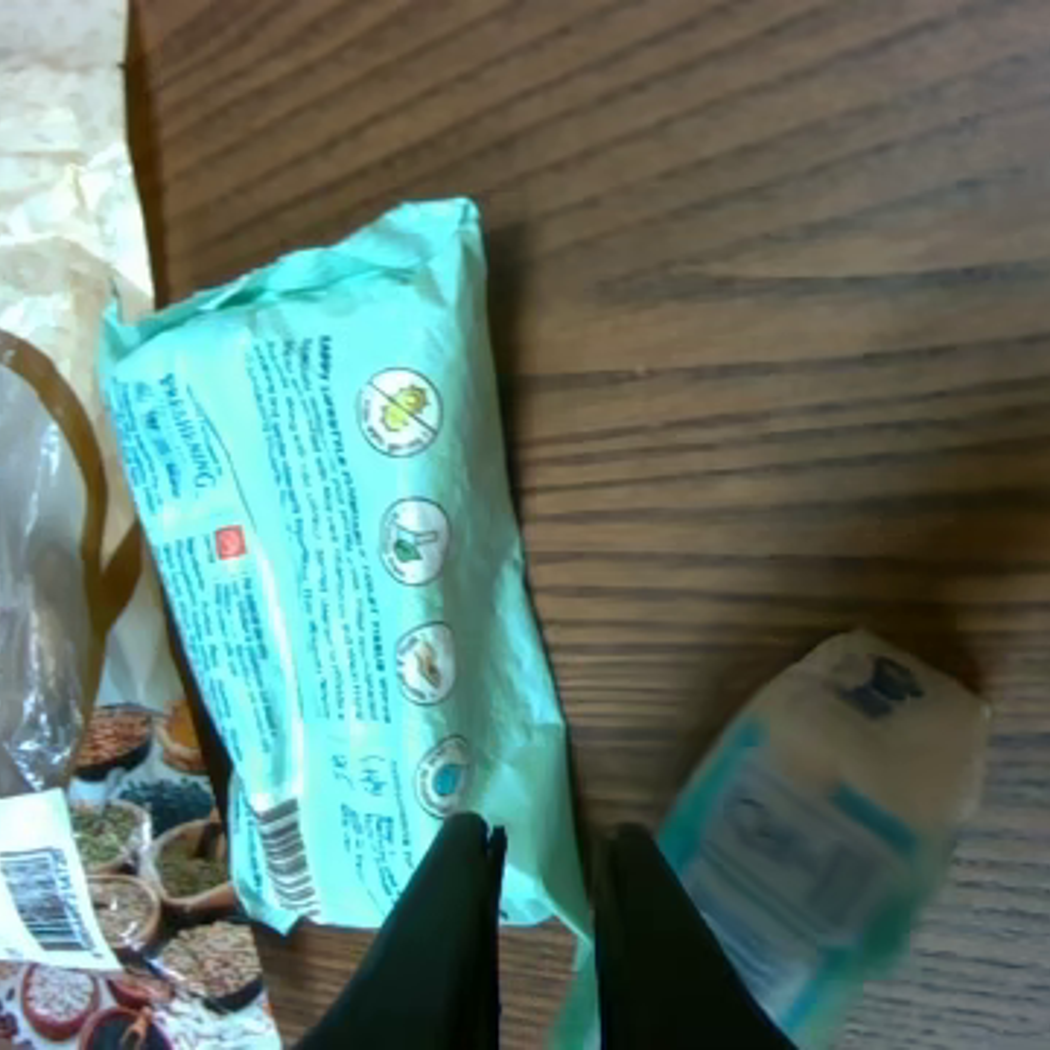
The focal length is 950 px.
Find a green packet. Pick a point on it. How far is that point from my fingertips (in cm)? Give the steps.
Where the fingertips would meet: at (573, 867), depth ≈ 9.5 cm
Green packet: at (301, 395), depth ≈ 14.4 cm
Ahead = object depth - fingertip depth = 14.4 - 9.5 = 4.9 cm
Right of the fingertips ≈ -4.1 cm
Down from the fingertips ≈ -5.4 cm
Total distance = √(ahead² + right² + down²) = √(4.9² + (-4.1)² + (-5.4)²) = 8.4 cm
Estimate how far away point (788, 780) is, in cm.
9.4
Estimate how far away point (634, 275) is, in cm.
15.1
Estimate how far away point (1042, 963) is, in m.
0.137
